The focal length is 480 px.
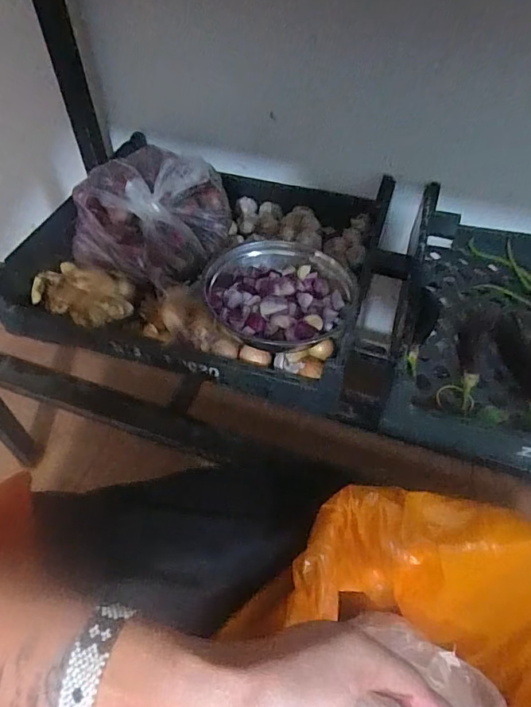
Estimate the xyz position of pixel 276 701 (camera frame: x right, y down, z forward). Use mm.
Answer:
(4, 137, 191)

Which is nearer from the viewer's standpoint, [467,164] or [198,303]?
[198,303]

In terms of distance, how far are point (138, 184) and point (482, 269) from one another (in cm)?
65.2

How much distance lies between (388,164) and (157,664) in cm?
91.2

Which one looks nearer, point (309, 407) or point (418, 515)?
point (418, 515)

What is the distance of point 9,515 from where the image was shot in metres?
0.390

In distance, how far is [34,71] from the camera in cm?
94.1

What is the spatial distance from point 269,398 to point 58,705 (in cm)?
52.6

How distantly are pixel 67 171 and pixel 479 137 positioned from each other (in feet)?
2.879

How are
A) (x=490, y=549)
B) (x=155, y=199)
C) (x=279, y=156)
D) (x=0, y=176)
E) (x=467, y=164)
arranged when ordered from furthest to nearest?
(x=0, y=176), (x=279, y=156), (x=467, y=164), (x=155, y=199), (x=490, y=549)

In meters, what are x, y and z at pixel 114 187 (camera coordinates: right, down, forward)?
(-0.254, -0.280, 0.813)

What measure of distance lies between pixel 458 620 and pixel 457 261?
0.659 meters

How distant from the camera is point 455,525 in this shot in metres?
0.433

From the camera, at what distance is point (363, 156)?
3.052 ft

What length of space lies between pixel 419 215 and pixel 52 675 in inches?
37.38

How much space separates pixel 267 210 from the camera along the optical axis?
0.962 meters

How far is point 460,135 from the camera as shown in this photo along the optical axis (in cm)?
84.5

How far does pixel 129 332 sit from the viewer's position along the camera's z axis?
0.726 meters

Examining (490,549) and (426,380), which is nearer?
(490,549)

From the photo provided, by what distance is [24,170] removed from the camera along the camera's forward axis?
1.182 meters

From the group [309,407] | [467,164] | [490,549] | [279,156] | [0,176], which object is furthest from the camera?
[0,176]

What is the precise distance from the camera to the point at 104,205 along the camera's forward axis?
0.833 metres

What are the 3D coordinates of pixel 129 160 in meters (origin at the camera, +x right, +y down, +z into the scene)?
(-0.245, -0.349, 0.876)
